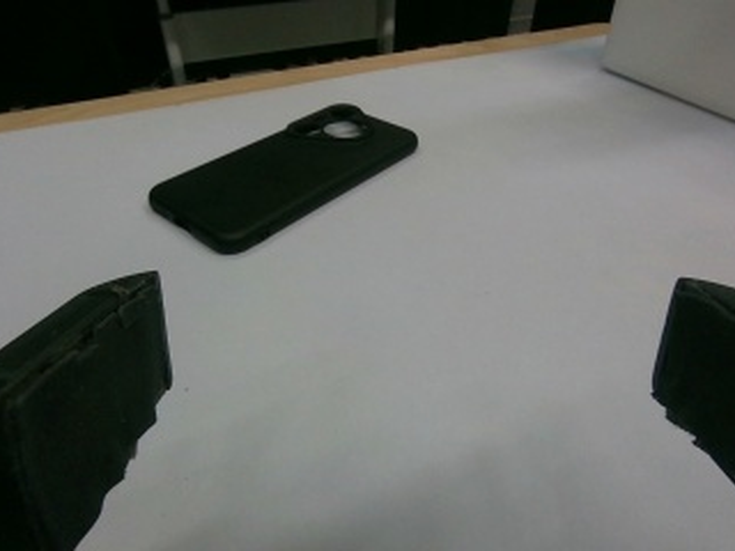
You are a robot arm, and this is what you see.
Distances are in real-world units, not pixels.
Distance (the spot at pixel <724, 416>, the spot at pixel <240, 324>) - 6.9 inches
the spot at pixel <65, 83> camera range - 61.6 inches
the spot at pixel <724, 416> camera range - 3.0 inches
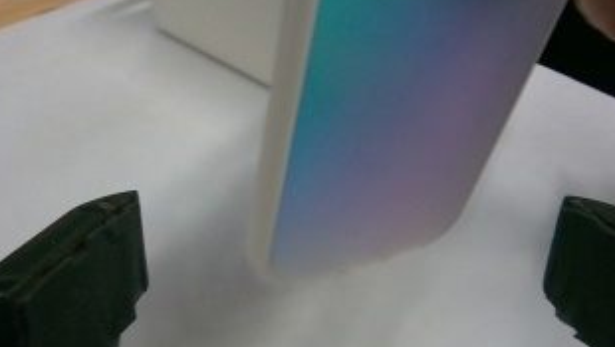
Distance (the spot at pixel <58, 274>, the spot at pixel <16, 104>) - 11.6 inches
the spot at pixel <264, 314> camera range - 8.8 inches
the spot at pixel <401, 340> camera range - 8.8 inches
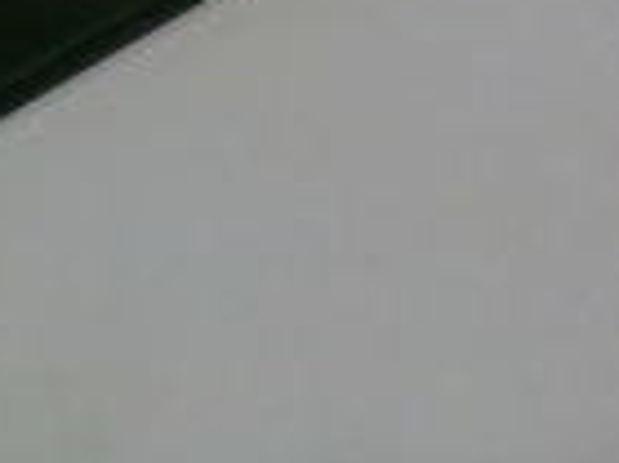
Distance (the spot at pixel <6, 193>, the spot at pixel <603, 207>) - 6.0 inches
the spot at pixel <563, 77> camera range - 12.3 inches
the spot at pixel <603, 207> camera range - 10.4 inches
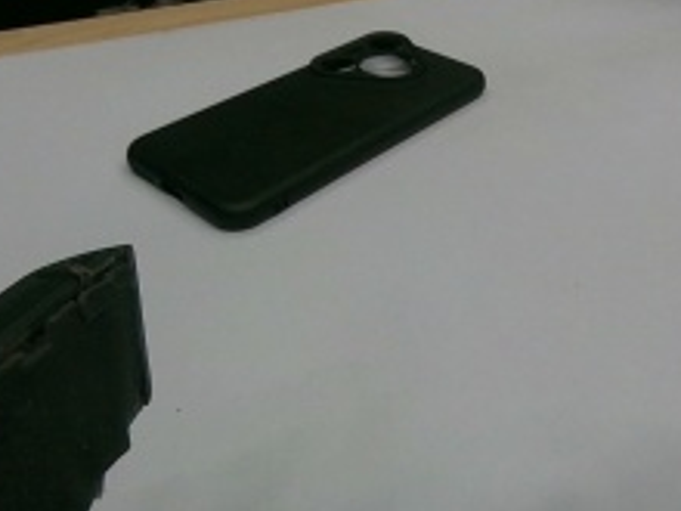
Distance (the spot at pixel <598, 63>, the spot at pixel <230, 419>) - 11.2 inches
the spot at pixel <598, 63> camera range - 14.1 inches
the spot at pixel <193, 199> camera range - 10.4 inches
